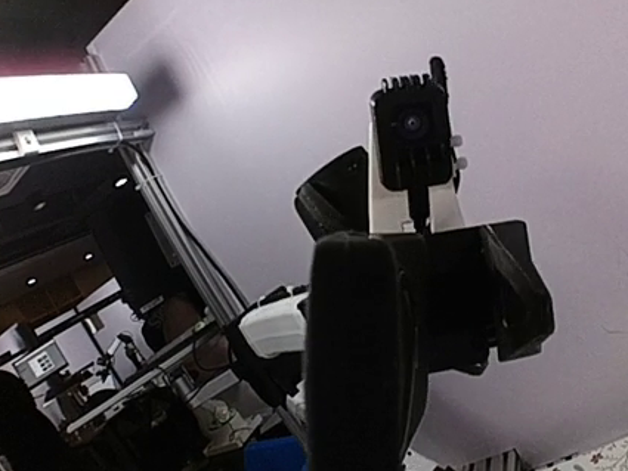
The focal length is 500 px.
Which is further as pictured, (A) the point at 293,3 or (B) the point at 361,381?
(A) the point at 293,3

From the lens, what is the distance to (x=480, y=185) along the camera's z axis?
2.025ft

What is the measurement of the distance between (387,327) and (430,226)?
0.20 metres

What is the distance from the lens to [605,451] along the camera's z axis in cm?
55.8

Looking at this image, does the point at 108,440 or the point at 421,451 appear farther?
the point at 108,440

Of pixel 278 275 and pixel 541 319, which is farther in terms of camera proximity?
pixel 278 275

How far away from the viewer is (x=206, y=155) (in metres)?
0.75

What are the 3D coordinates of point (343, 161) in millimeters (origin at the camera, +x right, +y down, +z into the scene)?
(18, -47, 315)

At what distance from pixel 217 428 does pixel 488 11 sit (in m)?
1.28

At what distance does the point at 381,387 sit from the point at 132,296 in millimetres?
889

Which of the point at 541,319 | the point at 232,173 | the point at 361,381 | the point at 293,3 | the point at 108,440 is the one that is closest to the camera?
the point at 361,381

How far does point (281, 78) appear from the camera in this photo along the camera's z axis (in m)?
0.67

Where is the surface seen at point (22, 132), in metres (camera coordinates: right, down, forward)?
(-0.354, -0.124, 0.534)

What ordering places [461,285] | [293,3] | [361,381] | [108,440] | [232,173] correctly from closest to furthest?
1. [361,381]
2. [461,285]
3. [293,3]
4. [232,173]
5. [108,440]

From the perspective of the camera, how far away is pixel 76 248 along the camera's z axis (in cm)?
520.4

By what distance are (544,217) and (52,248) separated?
5391mm

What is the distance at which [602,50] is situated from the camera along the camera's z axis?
517 millimetres

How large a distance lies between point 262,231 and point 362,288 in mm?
687

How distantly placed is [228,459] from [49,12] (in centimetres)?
252.4

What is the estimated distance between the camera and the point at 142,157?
2.540 ft

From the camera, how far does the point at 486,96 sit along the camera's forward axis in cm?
58.5

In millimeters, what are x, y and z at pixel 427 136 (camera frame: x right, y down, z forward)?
(52, -45, 224)

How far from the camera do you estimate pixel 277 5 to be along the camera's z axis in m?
0.65
